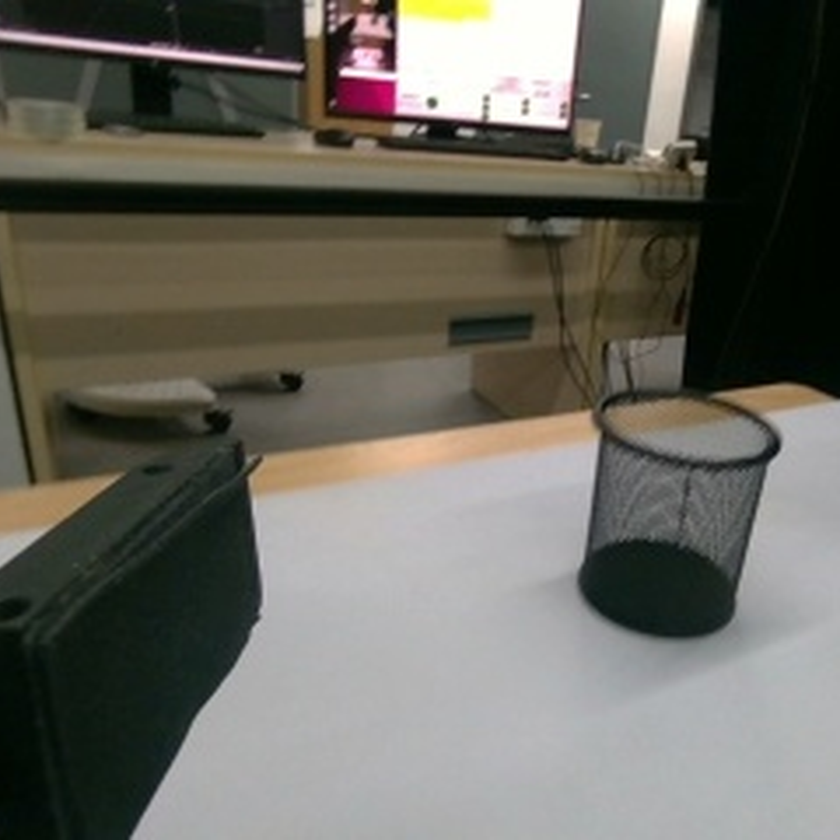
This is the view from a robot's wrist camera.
Query: Confirm or deny: the cup at (649, 509) is wider than 0.04 m.
Result: Yep.
Query: How far does the cup at (649, 509) lie from the point of view of this shot, in m? No need to be exact. Tell me briefly.
Result: I'd estimate 0.35 m.
Query: length the cup at (649, 509) please
(in m) No need to be exact. Tell me briefly.
Result: About 0.13 m.
